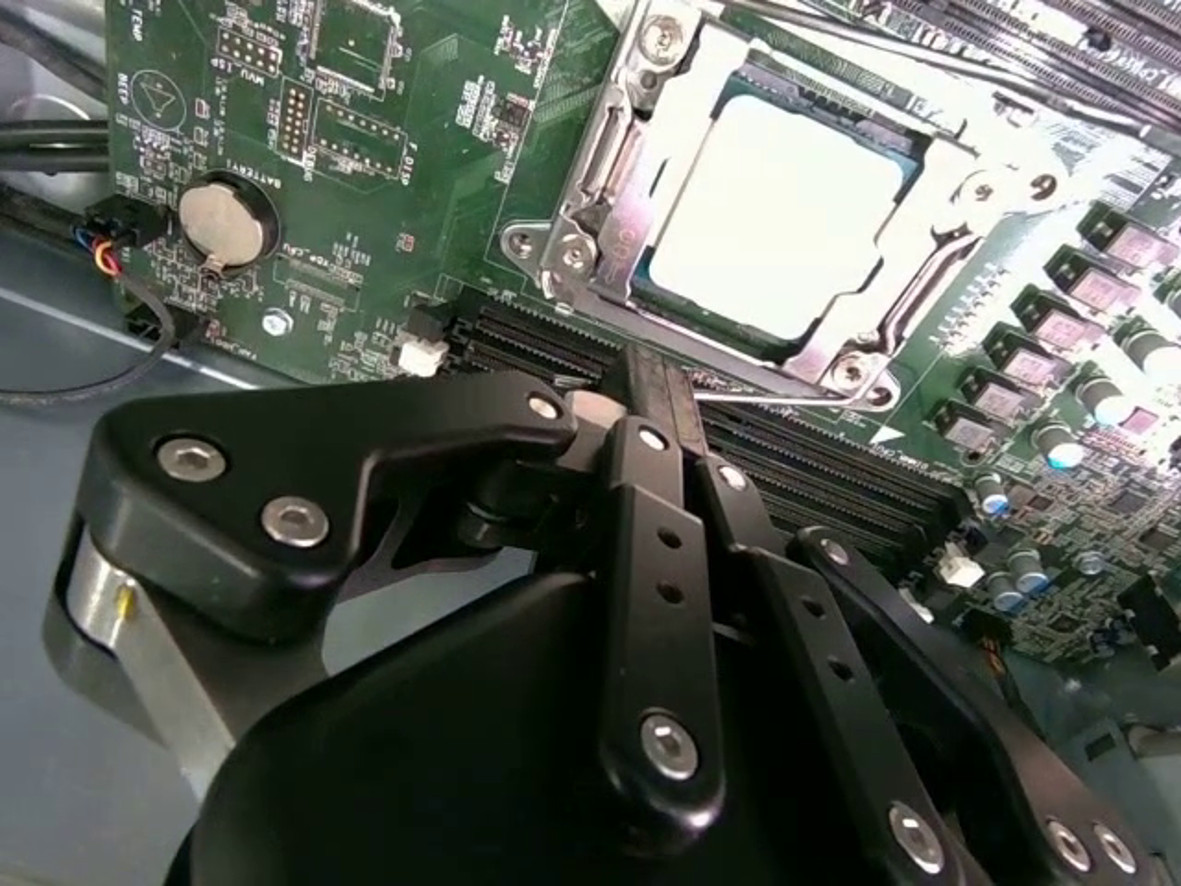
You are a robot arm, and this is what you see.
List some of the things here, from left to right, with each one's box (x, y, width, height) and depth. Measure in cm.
1. black cable: [0, 9, 107, 94]; 17.0 cm
2. black cable: [0, 148, 109, 26]; 17.9 cm
3. black cable: [0, 120, 109, 30]; 17.6 cm
4. black cable: [0, 273, 177, 135]; 16.7 cm
5. black cable: [0, 183, 83, 64]; 19.5 cm
6. black cable: [0, 207, 92, 59]; 19.9 cm
7. green motherboard: [107, 0, 1074, 661]; 15.9 cm
8. silver CPU processor: [502, 0, 524, 412]; 14.9 cm
9. silver cylindrical capacitor: [974, 474, 35, 43]; 18.4 cm
10. silver cylindrical capacitor: [987, 572, 41, 43]; 20.5 cm
11. silver cylindrical capacitor: [1008, 548, 42, 48]; 19.7 cm
12. silver cylindrical capacitor: [1032, 423, 55, 48]; 17.4 cm
13. silver cylindrical capacitor: [1074, 550, 33, 26]; 20.0 cm
14. silver cylindrical capacitor: [1076, 377, 59, 51]; 16.4 cm
15. silver cylindrical capacitor: [1124, 330, 57, 54]; 15.6 cm

